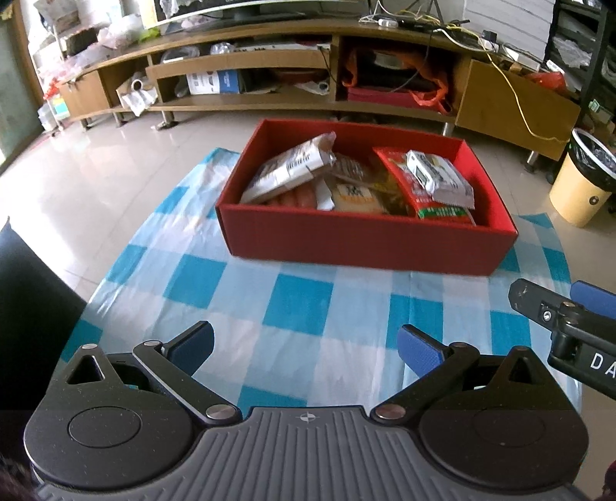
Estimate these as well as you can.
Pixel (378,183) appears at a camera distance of 0.307 m.
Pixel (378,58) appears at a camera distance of 0.736 m.
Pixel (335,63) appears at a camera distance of 0.713 m.
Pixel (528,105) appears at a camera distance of 0.577 m.
